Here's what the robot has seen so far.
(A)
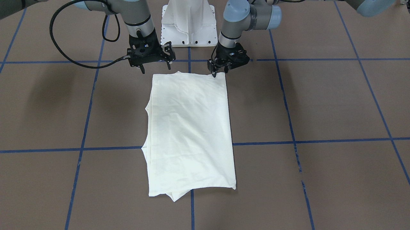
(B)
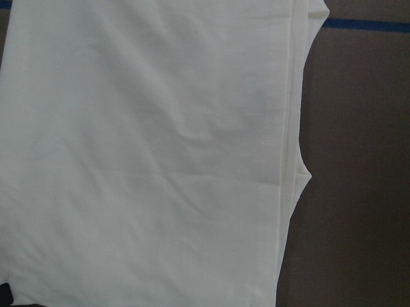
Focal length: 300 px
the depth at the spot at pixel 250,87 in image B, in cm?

29.5 centimeters

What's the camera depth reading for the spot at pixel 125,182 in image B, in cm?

29.9 centimeters

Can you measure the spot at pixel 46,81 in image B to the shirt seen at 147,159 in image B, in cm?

14.1 centimeters

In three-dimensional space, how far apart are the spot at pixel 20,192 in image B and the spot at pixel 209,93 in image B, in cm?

22.2 centimeters

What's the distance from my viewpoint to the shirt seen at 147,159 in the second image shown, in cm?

29.9 centimeters

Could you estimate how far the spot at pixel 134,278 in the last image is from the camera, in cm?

28.6 centimeters

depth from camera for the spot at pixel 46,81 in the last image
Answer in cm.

31.8 centimeters

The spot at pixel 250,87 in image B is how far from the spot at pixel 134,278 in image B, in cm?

21.8 centimeters

